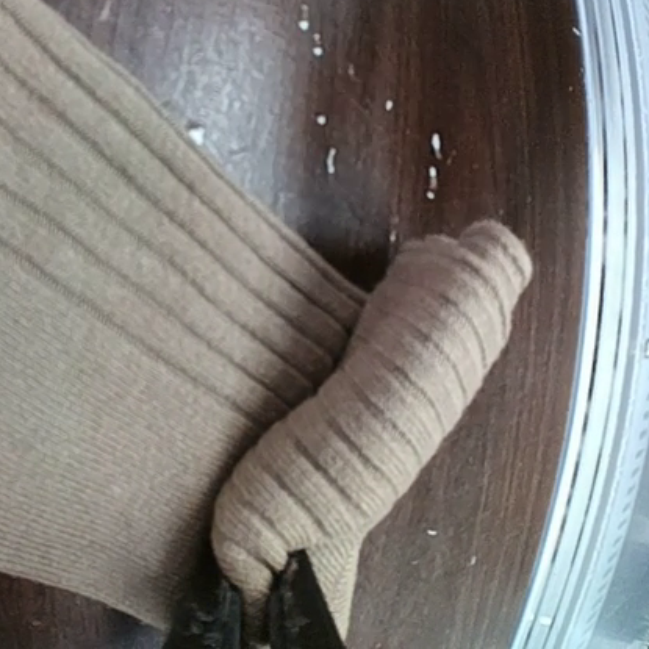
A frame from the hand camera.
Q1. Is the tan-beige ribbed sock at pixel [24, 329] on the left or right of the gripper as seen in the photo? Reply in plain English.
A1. Left, that's it.

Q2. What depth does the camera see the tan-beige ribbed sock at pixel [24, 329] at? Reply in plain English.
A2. Close to 0.073 m.

